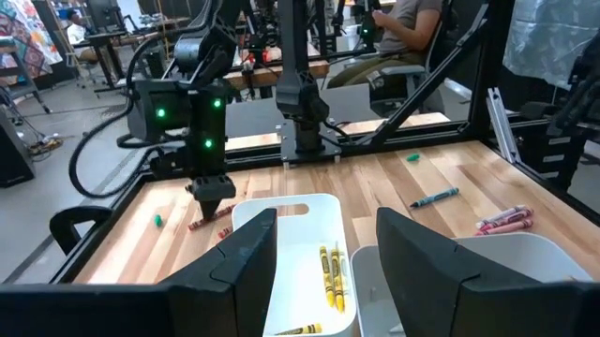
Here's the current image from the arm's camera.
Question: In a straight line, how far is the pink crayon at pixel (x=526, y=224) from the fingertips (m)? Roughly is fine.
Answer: 0.43

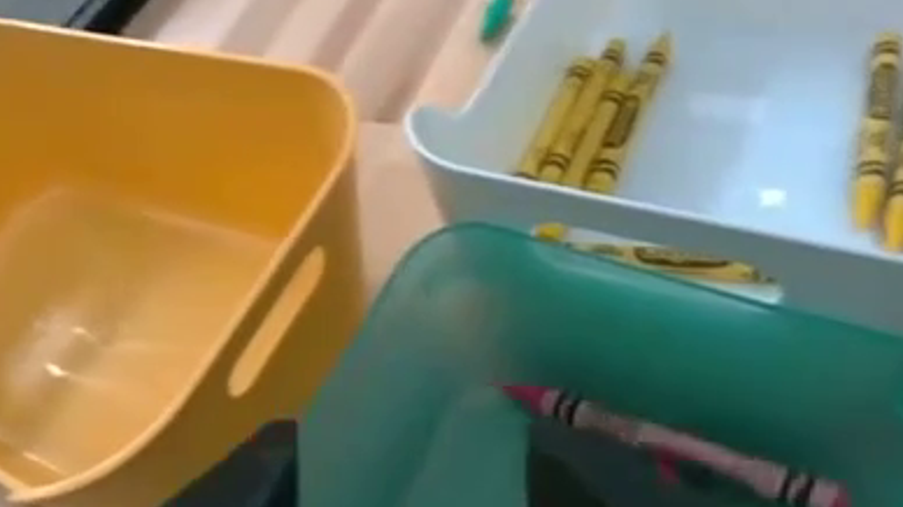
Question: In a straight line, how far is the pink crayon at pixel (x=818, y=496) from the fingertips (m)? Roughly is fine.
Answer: 0.14

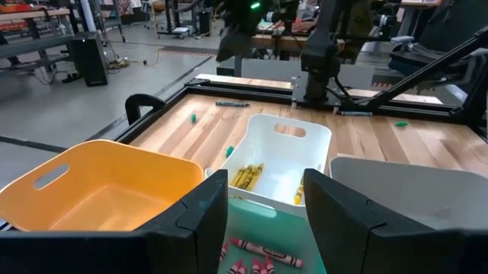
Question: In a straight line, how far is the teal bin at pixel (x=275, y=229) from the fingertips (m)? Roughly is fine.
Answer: 0.20

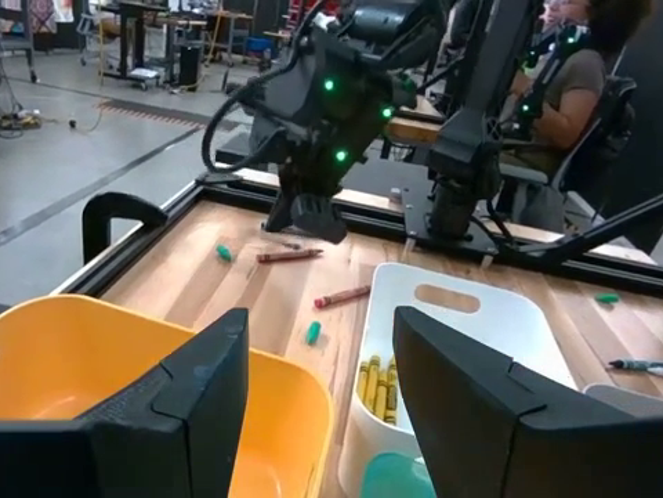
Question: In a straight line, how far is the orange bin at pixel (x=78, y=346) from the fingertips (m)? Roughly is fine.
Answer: 0.24

